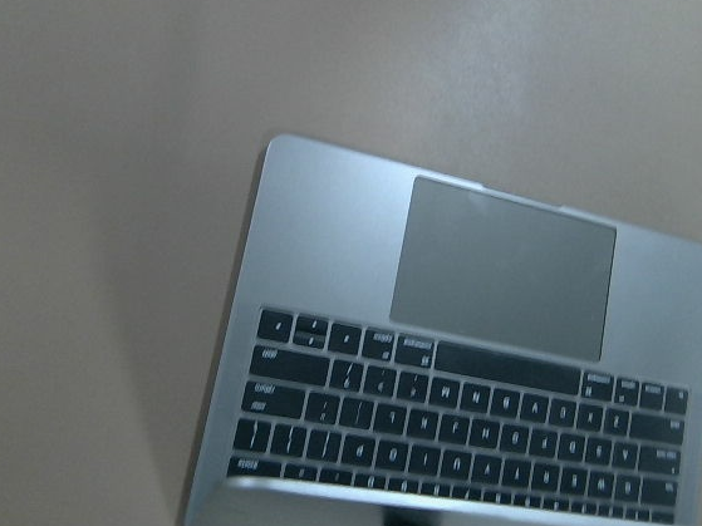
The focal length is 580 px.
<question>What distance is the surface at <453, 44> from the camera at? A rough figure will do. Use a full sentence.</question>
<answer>In this image, the depth of the surface at <453, 44> is roughly 354 mm.</answer>
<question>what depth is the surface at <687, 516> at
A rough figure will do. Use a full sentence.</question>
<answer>In this image, the depth of the surface at <687, 516> is roughly 358 mm.</answer>
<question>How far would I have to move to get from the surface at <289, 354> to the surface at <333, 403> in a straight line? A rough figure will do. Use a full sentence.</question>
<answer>The 3D distance between the surface at <289, 354> and the surface at <333, 403> comes to 35 mm.</answer>
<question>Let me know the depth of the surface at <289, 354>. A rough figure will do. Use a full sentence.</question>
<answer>The z-distance from the camera to the surface at <289, 354> is 310 mm.</answer>
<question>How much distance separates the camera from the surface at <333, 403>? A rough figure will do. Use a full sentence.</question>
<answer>From the viewpoint of this photo, the surface at <333, 403> is 313 mm away.</answer>
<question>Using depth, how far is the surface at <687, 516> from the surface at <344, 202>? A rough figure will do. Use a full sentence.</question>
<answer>The real-world distance between the surface at <687, 516> and the surface at <344, 202> is approximately 289 mm.</answer>
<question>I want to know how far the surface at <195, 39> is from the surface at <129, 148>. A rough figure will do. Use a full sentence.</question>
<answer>Measured in 3D, the distance from the surface at <195, 39> to the surface at <129, 148> is 70 mm.</answer>
